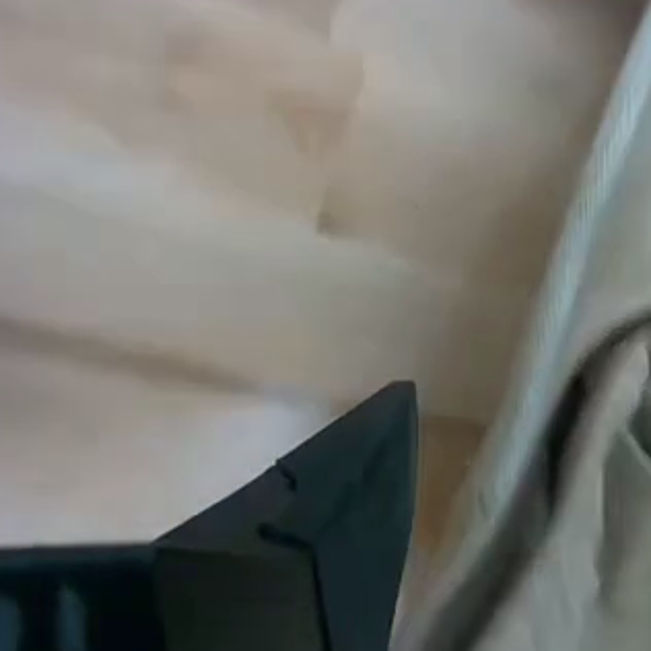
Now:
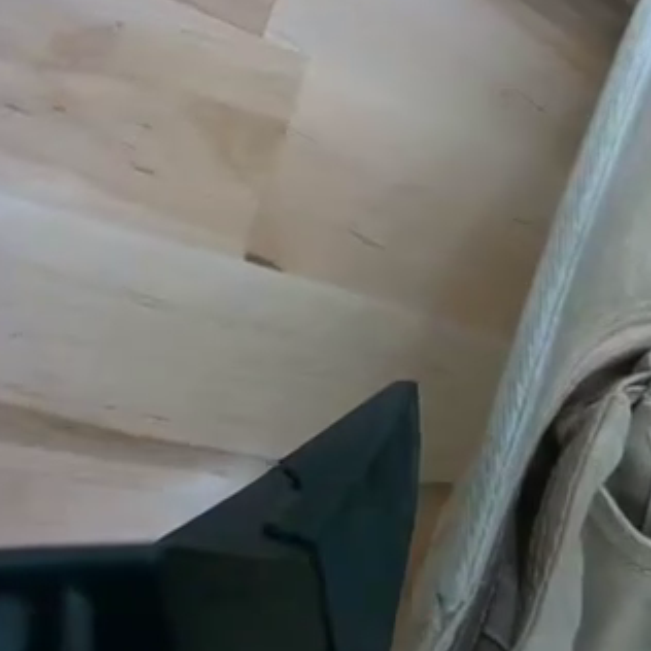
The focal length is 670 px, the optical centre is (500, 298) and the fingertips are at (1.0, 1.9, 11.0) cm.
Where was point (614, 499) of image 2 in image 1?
[635, 439]
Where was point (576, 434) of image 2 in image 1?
[600, 380]
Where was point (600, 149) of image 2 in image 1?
[615, 132]
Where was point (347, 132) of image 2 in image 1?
[400, 118]
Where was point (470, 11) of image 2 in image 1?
[505, 11]
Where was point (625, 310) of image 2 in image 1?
[645, 274]
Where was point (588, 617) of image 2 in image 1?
[610, 540]
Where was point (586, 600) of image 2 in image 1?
[607, 525]
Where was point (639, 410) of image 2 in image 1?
out of view
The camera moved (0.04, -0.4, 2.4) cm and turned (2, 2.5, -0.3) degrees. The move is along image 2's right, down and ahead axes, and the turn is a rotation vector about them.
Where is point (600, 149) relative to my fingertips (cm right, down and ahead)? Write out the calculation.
In image 1: (615, 132)
Lens distortion: small
Corrected for the turn = (615, 132) rotated by (-2, -2.5, 0.3) degrees = (585, 158)
Shift in x = 585 − 600 = -15 px
Pixels from centre = 585 − 500 = 85 px
Depth = (focal length × move right − pixels from centre × move ahead) / shift = (670 × 0.04 − 85 × 2.4) / (-15) = (26.8 − 204) / (-15) = -177.2 / (-15) = 11.8 cm
Right of the camera = (x − centre x) × depth / focal length = (600 − 500) × 11.8 / 670 = 1.8 cm
Down from the camera = (y − centre y) × depth / focal length = (149 − 298) × 11.8 / 670 = -2.6 cm
Offset = (right, down, depth) − fingertips = (1.8, -2.6, 11.8) − (1.0, 1.9, 11.0) = (0.8, -4.5, 0.8) cm
Between the fingers? no
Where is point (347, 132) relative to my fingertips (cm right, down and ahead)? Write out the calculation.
In image 1: (400, 118)
Lens distortion: small
Corrected for the turn = (400, 118) rotated by (-2, -2.5, 0.3) degrees = (372, 141)
Shift in x = 372 − 347 = 25 px
Pixels from centre = 372 − 500 = -128 px
Depth = (focal length × move right − pixels from centre × move ahead) / shift = (670 × 0.04 − (-128) × 2.4) / 25 = (26.8 − (-307.2)) / 25 = 334 / 25 = 13.4 cm
Right of the camera = (x − centre x) × depth / focal length = (347 − 500) × 13.4 / 670 = -3.1 cm
Down from the camera = (y − centre y) × depth / focal length = (132 − 298) × 13.4 / 670 = -3.3 cm
Offset = (right, down, depth) − fingertips = (-3.1, -3.3, 13.4) − (1.0, 1.9, 11.0) = (-4.1, -5.2, 2.4) cm
Between the fingers? no
